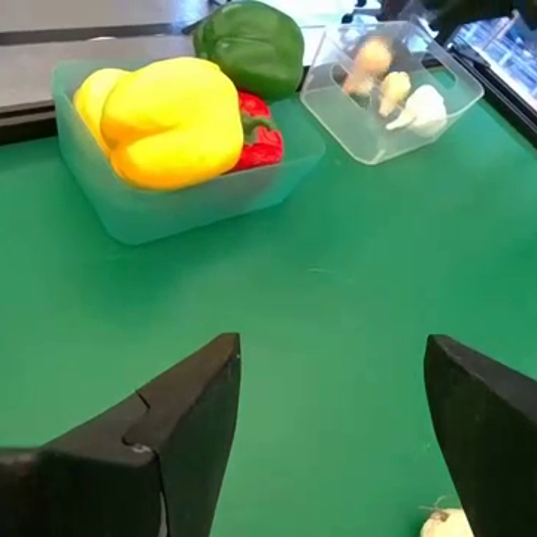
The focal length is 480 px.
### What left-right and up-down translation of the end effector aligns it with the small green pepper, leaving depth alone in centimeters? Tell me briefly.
3.1 centimetres to the left and 9.8 centimetres up, roughly.

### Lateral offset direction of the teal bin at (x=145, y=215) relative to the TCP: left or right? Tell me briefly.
Going by the photo, left.

